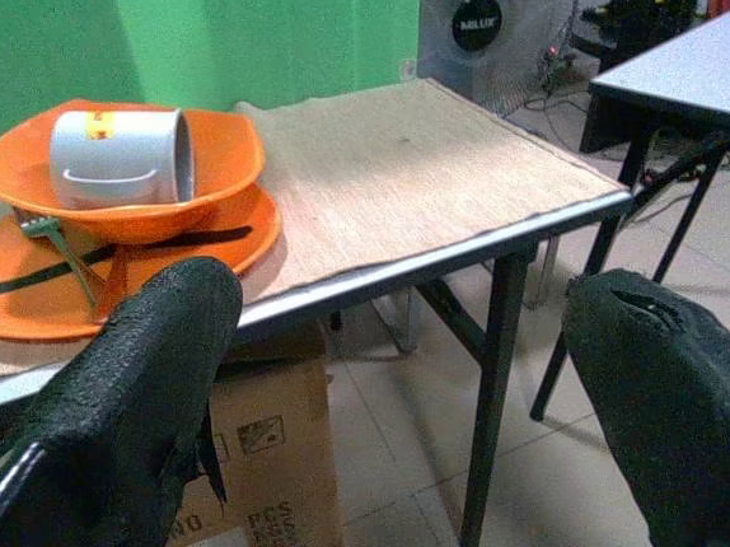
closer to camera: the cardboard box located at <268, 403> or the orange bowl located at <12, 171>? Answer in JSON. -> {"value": "orange bowl"}
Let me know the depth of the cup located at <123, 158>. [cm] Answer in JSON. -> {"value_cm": 32.1}
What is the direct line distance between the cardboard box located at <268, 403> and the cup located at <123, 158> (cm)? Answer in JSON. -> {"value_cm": 34.5}
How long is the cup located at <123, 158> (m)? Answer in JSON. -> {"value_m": 0.100}
